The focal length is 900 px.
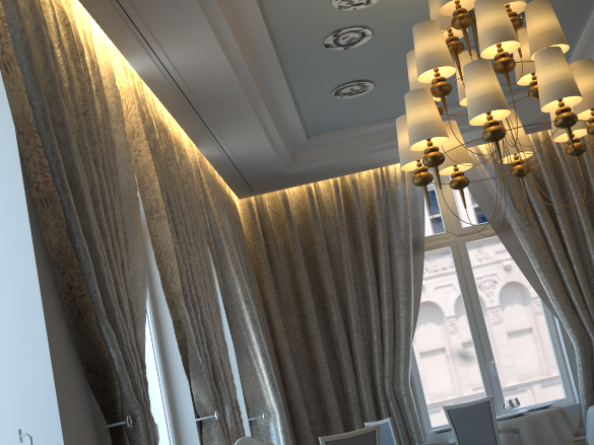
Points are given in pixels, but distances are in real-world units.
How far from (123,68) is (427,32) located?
97.0 inches

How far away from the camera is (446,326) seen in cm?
1734

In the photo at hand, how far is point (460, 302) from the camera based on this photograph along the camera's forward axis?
17.4 meters

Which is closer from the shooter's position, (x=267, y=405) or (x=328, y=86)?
(x=328, y=86)

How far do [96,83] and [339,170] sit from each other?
201 inches

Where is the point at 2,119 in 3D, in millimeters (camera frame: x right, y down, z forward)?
(-1512, -532, 4773)

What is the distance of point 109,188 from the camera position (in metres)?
5.64

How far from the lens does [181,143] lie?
8.74 m

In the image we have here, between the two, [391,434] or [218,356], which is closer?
[218,356]

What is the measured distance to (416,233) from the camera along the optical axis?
11.0 m

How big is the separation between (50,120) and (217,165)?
4858 millimetres

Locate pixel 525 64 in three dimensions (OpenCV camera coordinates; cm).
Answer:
(160, -111, 623)

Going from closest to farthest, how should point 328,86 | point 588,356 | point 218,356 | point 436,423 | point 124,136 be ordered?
point 124,136 < point 218,356 < point 328,86 < point 588,356 < point 436,423

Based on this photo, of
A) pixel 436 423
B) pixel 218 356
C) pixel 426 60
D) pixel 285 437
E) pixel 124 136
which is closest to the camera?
pixel 426 60

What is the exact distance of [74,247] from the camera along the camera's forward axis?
4.80 meters

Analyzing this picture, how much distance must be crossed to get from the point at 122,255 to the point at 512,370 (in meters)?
12.9

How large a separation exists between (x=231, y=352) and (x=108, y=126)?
13.5 feet

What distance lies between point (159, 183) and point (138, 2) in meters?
1.70

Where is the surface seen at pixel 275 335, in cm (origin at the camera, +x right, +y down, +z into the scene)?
(-25, 134, 1073)

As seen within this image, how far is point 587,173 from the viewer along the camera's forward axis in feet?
35.8

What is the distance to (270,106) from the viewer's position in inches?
342

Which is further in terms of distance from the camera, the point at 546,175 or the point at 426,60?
the point at 546,175

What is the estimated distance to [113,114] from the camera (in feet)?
21.3
